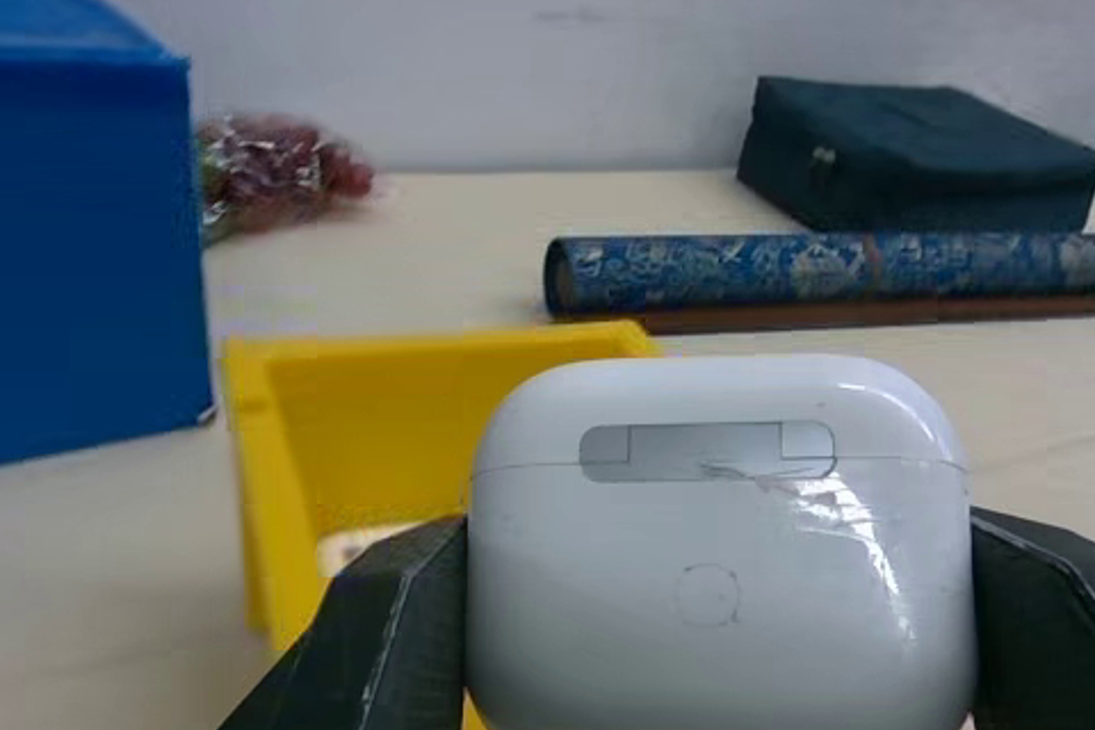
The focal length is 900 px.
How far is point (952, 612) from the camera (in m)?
0.09
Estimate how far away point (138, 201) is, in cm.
30.4
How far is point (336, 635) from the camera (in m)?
0.07
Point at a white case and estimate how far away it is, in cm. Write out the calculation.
Location: (722, 571)
Opposite edges: (471, 573), (970, 573)
Apparent size = 970 - 471 = 499 px
Real size: about 5.0 cm
Depth = focal length * real size / apparent size = 900 * 5.0 / 499 = 9.0 cm
